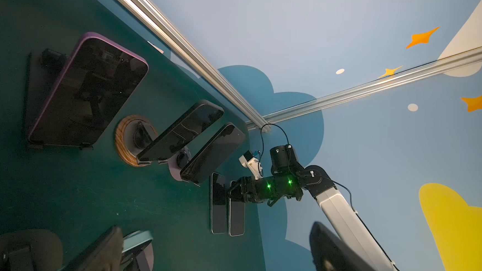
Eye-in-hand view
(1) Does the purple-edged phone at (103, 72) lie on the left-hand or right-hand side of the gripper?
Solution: left
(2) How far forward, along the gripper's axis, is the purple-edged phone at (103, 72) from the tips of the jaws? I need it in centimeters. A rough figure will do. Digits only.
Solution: 13
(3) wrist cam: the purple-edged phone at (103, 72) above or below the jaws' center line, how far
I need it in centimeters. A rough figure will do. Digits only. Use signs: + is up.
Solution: +5
